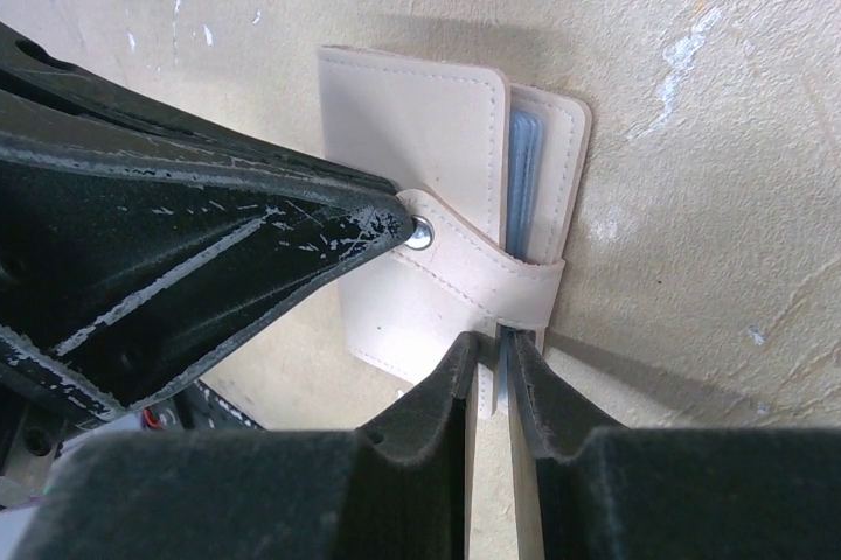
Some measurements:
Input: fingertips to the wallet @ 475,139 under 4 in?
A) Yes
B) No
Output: A
